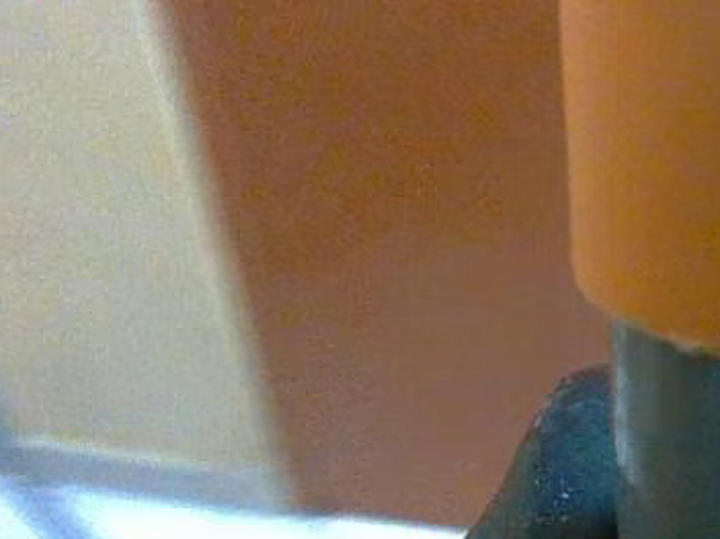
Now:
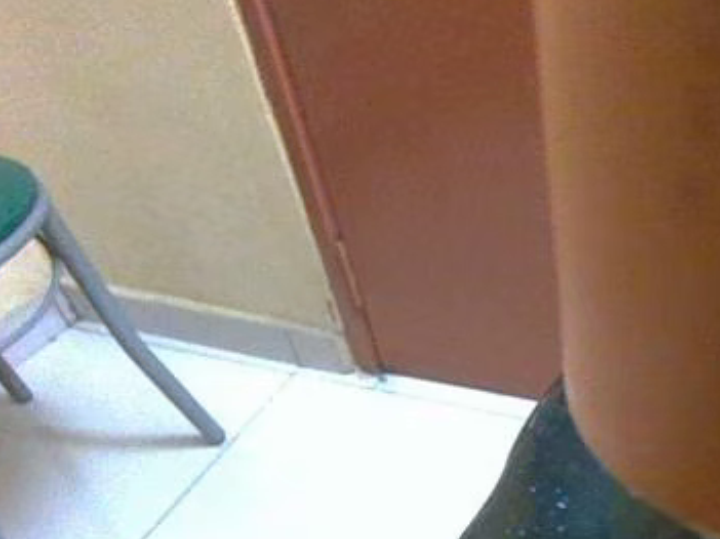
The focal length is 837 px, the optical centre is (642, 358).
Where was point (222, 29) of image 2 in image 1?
[173, 168]
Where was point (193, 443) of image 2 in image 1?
out of view
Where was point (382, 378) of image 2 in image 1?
[321, 518]
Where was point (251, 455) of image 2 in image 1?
out of view
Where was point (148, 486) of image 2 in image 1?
out of view
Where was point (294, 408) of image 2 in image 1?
out of view
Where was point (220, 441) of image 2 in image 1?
out of view
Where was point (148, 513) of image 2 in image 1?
out of view
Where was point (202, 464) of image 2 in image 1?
out of view
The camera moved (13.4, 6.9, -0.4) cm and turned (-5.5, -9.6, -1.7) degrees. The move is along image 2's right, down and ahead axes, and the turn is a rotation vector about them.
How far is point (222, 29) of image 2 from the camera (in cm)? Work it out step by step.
Match in image 1: (173, 168)
Lens distortion: small
With the camera's turn undone = (173, 168) rotated by (5.5, 9.6, 1.7) degrees = (340, 88)
Parallax in x = 340 - 222 = 118 px
Pixels from centre = 340 - 642 = -302 px
Depth = (focal length * move right - pixels from centre * move ahead) / parallax = (837 * 13.4 - (-302) * (-0.4)) / 118 = (11215.8 - 120.8) / 118 = 11095 / 118 = 94.0 cm
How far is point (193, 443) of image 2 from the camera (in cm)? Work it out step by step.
Match in image 1: out of view, so can't triangulate
Depth by eye ~ 114.4 cm
